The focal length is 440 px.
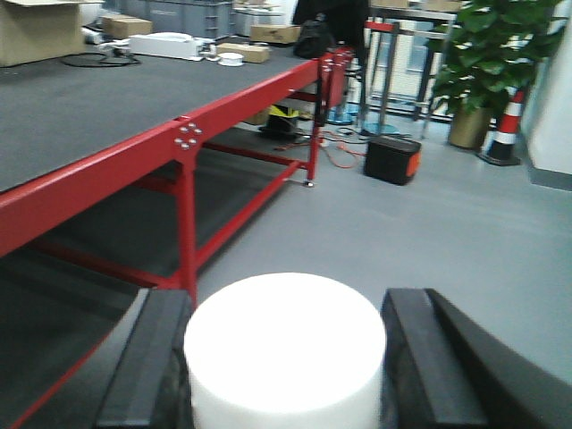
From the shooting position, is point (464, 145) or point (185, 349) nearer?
point (185, 349)

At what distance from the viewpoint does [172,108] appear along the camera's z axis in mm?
1383

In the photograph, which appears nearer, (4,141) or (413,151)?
(4,141)

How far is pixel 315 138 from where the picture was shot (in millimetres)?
2593

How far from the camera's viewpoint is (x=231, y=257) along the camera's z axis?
1.991 meters

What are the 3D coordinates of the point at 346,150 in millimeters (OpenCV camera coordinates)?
(439, -375, 3274)

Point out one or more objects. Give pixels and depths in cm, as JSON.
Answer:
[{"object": "white cylinder", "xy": [283, 349], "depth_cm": 9.7}]

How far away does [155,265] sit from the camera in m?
1.893

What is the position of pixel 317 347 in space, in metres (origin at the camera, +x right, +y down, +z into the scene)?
(0.007, 0.032, 0.099)

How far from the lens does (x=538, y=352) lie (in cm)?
158.7

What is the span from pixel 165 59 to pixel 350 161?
1476 mm

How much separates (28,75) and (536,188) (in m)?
2.848

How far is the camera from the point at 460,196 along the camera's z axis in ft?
8.834

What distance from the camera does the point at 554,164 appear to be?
2822mm

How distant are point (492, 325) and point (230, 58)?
5.208 ft

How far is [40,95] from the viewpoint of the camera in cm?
142.4

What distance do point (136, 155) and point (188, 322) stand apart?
1.099m

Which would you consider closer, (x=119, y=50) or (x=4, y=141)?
(x=4, y=141)
